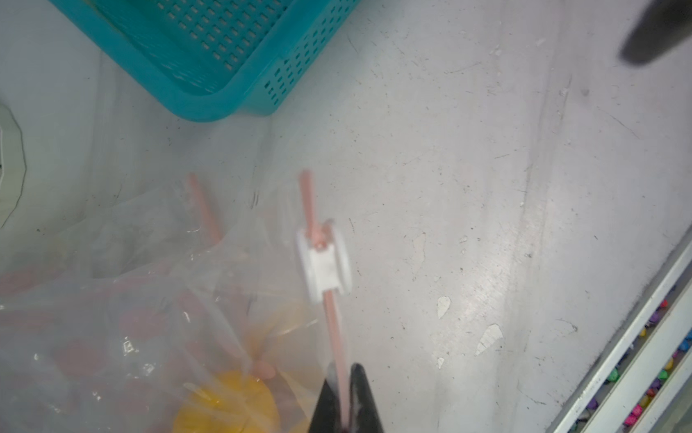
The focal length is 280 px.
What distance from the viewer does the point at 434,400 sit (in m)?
0.238

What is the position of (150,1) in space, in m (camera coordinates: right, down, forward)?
(-0.193, -0.199, 0.281)

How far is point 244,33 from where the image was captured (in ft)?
0.886

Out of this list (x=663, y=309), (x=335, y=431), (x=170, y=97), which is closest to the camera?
(x=335, y=431)

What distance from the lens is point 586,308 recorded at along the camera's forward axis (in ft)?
0.755

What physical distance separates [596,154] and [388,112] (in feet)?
0.600

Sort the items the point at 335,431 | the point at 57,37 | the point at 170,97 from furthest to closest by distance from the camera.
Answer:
the point at 57,37 > the point at 170,97 > the point at 335,431

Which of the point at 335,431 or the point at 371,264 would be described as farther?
the point at 371,264

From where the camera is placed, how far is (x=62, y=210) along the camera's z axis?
0.282 m

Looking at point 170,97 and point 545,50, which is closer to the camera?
point 170,97

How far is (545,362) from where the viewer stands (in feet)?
0.758

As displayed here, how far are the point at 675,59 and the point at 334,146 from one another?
30.0 cm

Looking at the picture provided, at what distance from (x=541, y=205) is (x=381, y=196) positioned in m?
0.139

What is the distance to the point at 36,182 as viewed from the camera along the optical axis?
0.937 feet

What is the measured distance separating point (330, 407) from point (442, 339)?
19.7cm

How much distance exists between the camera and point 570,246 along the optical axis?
234mm

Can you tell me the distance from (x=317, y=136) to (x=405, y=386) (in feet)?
0.743

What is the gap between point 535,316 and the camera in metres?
0.234

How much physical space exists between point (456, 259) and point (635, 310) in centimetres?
15.4

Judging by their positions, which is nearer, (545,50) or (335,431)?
(335,431)

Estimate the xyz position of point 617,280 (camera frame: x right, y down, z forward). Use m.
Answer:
(0.231, 0.051, 0.229)

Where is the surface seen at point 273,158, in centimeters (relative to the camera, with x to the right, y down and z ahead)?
(-6.9, -5.1, 26.4)

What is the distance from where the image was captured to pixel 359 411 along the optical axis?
0.071m
